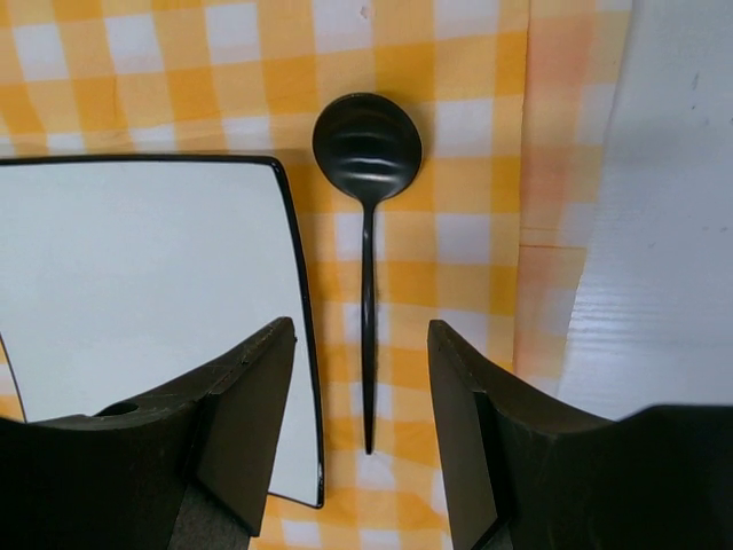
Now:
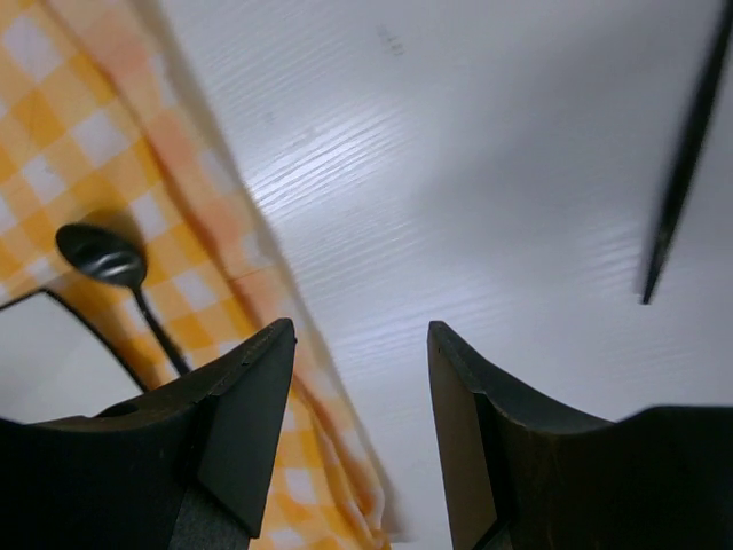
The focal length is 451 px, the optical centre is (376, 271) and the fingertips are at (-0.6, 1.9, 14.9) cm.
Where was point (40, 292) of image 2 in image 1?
[263, 162]
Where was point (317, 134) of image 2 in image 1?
out of view
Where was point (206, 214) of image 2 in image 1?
[538, 158]
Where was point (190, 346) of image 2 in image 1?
[397, 298]
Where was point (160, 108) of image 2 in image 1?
[589, 10]
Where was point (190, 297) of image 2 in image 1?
[448, 244]
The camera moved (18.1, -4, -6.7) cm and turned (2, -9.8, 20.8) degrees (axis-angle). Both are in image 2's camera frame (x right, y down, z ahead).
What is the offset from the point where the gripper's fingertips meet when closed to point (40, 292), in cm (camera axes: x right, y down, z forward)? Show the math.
Match in image 1: (263, 162)
Lens distortion: small
Without the rotation = (263, 162) rotated by (-2, 9.8, -20.8) degrees = (314, 213)
Disparity in x = 314 - 40 = 274 px
Pixels from centre = 314 - 376 = -62 px
Depth = (focal length × move right - pixels from centre × move ahead) / disparity = (451 × 18.1 - (-62) × (-6.7)) / 274 = (8163.1 - 415.4) / 274 = 7747.7 / 274 = 28.3 cm
Right of the camera ≈ -21.4 cm
Down from the camera ≈ 1.3 cm
Offset = (right, down, depth) - fingertips = (-21.4, 1.3, 28.3) - (-0.6, 1.9, 14.9) = (-20.8, -0.6, 13.4) cm
Between the fingers? no
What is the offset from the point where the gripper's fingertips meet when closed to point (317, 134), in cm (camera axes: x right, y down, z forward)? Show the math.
Match in image 1: out of view, so can't triangulate
Estimated depth ≈ 22.5 cm
Right of the camera = (x - centre x) × depth / focal length = (317 - 376) × 22.5 / 451 = -2.9 cm
Down from the camera = (y - centre y) × depth / focal length = (134 - 271) × 22.5 / 451 = -6.8 cm
Offset = (right, down, depth) - fingertips = (-2.9, -6.8, 22.5) - (-0.6, 1.9, 14.9) = (-2.3, -8.7, 7.6) cm
Between the fingers? no
